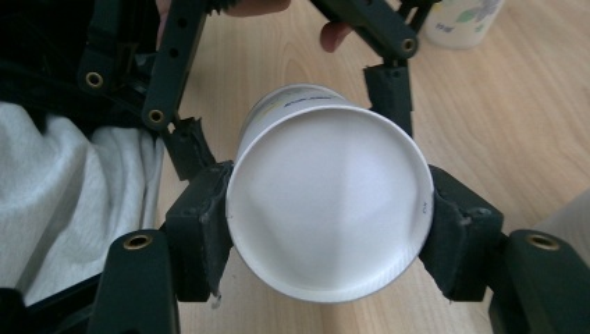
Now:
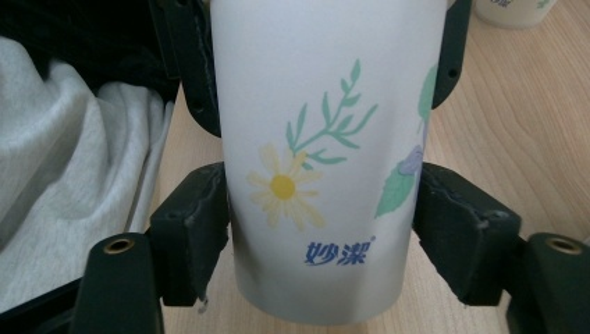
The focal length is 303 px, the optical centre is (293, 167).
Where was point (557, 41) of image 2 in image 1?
[495, 57]
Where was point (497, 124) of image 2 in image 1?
[453, 135]
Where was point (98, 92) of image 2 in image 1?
[91, 138]
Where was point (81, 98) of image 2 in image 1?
[81, 148]
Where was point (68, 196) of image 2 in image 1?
[79, 241]
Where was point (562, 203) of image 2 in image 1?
[512, 200]
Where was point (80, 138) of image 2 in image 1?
[82, 186]
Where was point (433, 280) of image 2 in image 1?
[410, 279]
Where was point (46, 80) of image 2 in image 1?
[45, 135]
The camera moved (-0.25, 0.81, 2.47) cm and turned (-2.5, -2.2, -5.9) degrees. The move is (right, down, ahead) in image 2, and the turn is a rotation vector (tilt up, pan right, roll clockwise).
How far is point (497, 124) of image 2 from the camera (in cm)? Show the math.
Match in image 1: (453, 135)
Lens distortion: small
Without the rotation = (453, 135) rotated by (2.5, 2.2, 5.9) degrees = (472, 138)
Disparity in x = 472 - 497 = -25 px
Pixels from centre = 472 - 293 = 179 px
Depth = (focal length · move right - pixels from centre · move ahead) / disparity = (303 · (-0.25) - 179 · 2.47) / (-25) = (-75.75 - 442.13) / (-25) = -517.88 / (-25) = 20.7 cm
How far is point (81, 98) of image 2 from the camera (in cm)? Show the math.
Match in image 1: (81, 148)
Lens distortion: small
Without the rotation = (81, 148) rotated by (2.5, 2.2, 5.9) degrees = (100, 115)
Disparity in x = 100 - 81 = 19 px
Pixels from centre = 100 - 293 = -193 px
Depth = (focal length · move right - pixels from centre · move ahead) / disparity = (303 · (-0.25) - (-193) · 2.47) / 19 = (-75.75 - (-476.71)) / 19 = 400.96 / 19 = 21.1 cm
